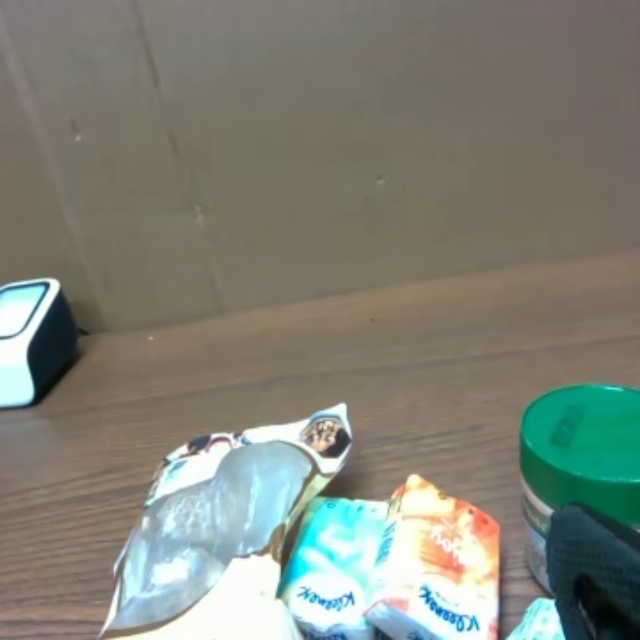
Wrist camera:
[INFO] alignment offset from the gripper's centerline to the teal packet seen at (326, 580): Right: 1 in / down: 6 in.
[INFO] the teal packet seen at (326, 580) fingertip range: 8 in.
